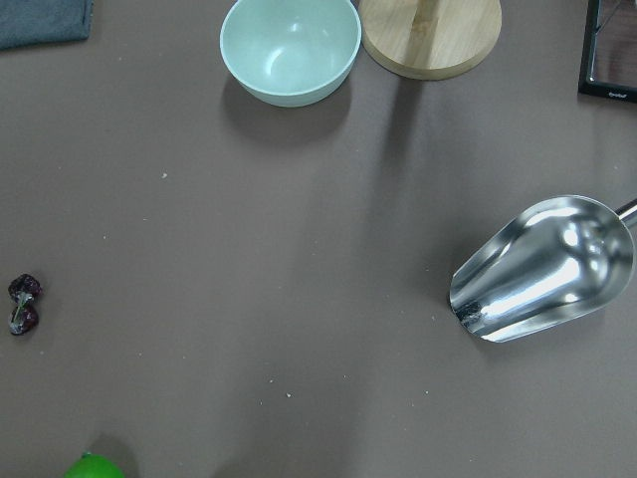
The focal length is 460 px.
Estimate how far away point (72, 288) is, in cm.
44.1
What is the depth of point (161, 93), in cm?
49.7
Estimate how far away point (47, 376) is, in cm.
41.9
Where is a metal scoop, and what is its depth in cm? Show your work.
Pixel: (542, 269)
Edge pixels: (527, 209), (568, 321)
Apparent size = √((568 - 527)² + (321 - 209)²) = 119 px
True size ≈ 9.8 cm
Depth = focal length × true size / apparent size = 460 × 9.8 / 119 = 37.9 cm
